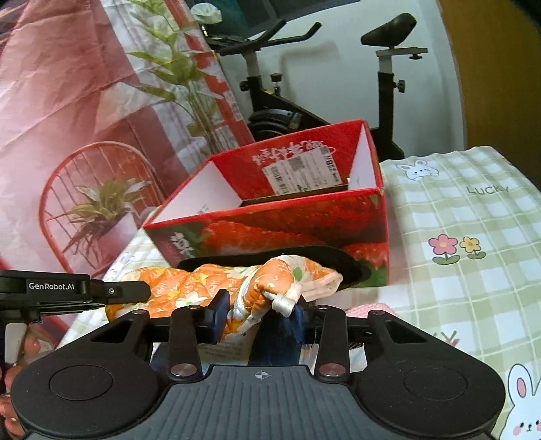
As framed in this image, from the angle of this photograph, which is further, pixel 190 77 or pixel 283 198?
pixel 190 77

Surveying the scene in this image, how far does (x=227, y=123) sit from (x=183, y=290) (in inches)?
37.62

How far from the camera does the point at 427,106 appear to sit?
2.905ft

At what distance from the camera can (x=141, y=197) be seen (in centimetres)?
73.1

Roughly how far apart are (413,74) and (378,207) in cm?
113.7

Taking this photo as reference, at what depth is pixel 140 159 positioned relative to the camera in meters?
0.712

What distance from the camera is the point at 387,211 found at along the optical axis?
35.2cm

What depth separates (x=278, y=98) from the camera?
3.311 feet

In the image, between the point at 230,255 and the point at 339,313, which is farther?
the point at 230,255

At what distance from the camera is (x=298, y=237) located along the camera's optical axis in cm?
25.0

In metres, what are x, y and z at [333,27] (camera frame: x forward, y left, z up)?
(0.859, -0.356, 1.003)

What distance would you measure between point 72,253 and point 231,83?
1.048 meters

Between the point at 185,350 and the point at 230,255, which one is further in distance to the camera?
the point at 230,255

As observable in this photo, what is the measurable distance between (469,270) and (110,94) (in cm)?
92.4

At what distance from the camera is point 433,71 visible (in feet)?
2.475

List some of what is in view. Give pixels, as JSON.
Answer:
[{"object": "black strap", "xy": [338, 263]}]

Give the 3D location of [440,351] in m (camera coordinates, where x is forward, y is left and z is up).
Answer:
(0.054, -0.053, -0.034)

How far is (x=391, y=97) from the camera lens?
0.749m
